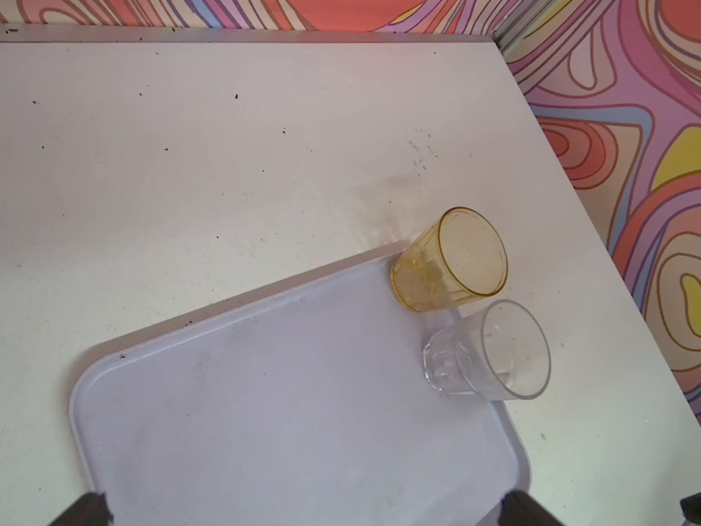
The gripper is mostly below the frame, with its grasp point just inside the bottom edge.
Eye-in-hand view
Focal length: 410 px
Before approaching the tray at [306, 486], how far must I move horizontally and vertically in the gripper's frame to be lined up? You'd move 6 millimeters to the right and 204 millimeters down.
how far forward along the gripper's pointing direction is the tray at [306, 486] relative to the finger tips I'd say 172 millimeters.
